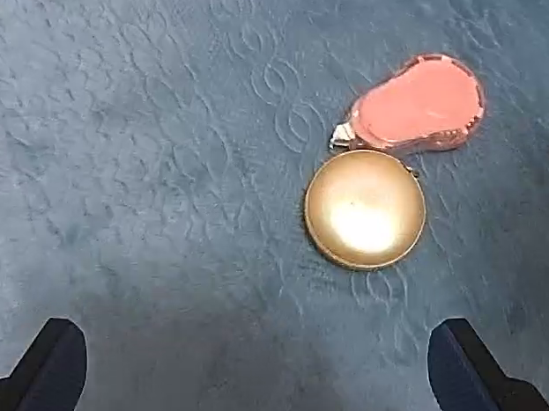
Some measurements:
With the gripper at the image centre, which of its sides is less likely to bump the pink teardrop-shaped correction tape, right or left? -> left
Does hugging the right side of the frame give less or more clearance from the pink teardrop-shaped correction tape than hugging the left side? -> less
